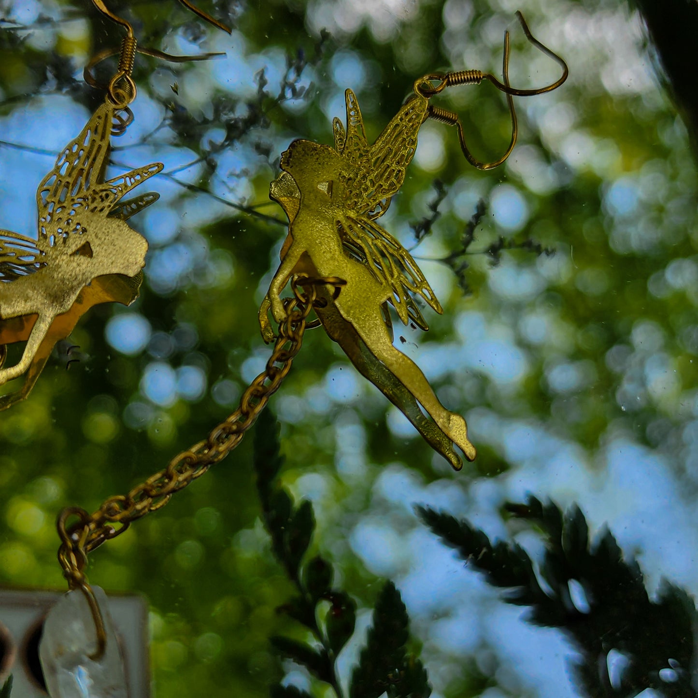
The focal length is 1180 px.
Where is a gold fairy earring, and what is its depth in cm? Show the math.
Location: (338, 299)
Endpoints: (45, 670), (523, 25)
Apparent size = √((523 - 45)² + (670 - 25)²) = 803 px
Real size ≈ 8.7 cm
Distance = focal length × real size / apparent size = 1180 × 8.7 / 803 = 12.8 cm
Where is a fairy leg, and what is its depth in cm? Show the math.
Location: (386, 382)
Endpoints: (320, 308), (461, 466)
Apparent size = √((461 - 320)² + (466 - 308)²) = 212 px
Real size ≈ 2.3 cm
Distance = focal length × real size / apparent size = 1180 × 2.3 / 212 = 12.8 cm
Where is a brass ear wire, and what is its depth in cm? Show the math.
Location: (477, 79)
Endpoints: (434, 119), (558, 55)
Apparent size = √((558 - 434)² + (119 - 55)²) = 140 px
Real size ≈ 1.7 cm
Distance = focal length × real size / apparent size = 1180 × 1.7 / 140 = 14.3 cm
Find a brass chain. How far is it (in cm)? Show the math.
Location: (188, 459)
Endpoints: (65, 576), (333, 280)
Apparent size = √((333 - 65)² + (576 - 280)²) = 399 px
Real size ≈ 3.7 cm
Distance = focal length × real size / apparent size = 1180 × 3.7 / 399 = 10.9 cm
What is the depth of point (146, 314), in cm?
14.4
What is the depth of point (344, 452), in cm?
14.7
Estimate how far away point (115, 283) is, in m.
0.13
